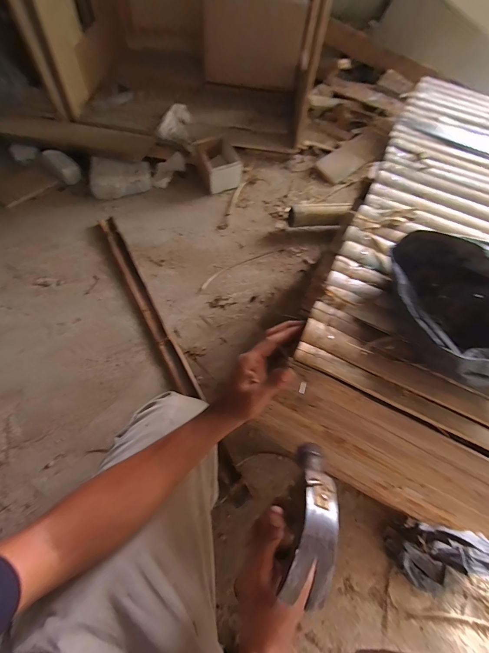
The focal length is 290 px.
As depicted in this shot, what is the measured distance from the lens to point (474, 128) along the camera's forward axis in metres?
0.560

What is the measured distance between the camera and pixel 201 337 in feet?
2.713

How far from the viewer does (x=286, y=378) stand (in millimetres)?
333

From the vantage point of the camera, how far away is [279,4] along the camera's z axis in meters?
1.442

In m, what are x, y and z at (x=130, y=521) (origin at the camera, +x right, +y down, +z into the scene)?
(-0.132, 0.226, 0.341)

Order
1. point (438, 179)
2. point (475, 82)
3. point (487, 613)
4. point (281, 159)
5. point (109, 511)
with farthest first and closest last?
point (475, 82) > point (281, 159) > point (487, 613) > point (438, 179) > point (109, 511)

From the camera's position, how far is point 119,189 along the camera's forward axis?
3.430 ft

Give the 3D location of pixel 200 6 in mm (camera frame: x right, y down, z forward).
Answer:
(-182, -1316, 1211)

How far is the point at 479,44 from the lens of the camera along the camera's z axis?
1375 mm

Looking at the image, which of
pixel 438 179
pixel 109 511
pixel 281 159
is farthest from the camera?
pixel 281 159

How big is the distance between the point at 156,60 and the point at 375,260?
4.422 ft

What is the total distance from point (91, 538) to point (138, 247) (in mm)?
815

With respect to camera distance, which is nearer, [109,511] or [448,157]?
[109,511]

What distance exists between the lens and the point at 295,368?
0.326 m

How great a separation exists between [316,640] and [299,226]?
103.2cm

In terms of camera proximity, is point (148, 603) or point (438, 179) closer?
point (148, 603)

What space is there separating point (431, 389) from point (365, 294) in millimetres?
129

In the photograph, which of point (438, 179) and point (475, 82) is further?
point (475, 82)

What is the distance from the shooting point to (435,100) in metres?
0.602

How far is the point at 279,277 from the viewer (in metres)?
0.956

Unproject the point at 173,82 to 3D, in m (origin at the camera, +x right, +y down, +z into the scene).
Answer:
(-0.318, -1.097, 1.323)

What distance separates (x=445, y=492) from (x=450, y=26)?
6.449 feet

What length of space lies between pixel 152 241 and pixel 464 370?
924 millimetres
